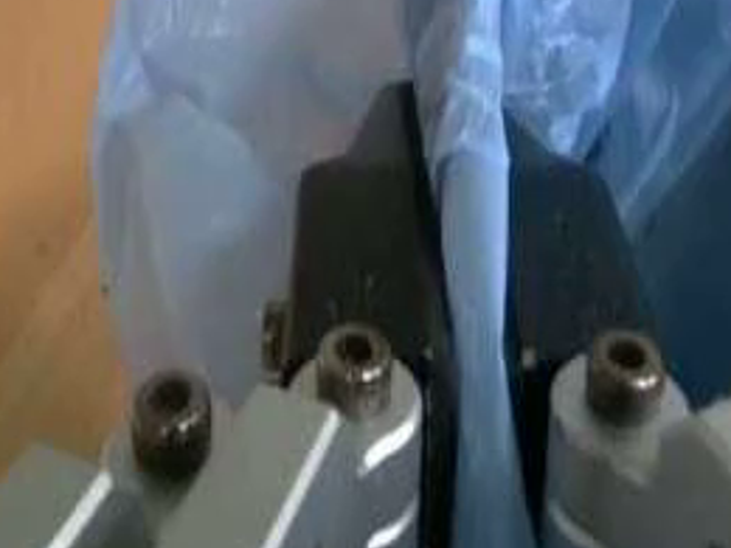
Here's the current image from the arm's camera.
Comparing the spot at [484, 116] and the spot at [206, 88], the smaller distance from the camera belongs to the spot at [484, 116].
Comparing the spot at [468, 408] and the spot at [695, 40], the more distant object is the spot at [695, 40].
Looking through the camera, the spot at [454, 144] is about 4 inches away.
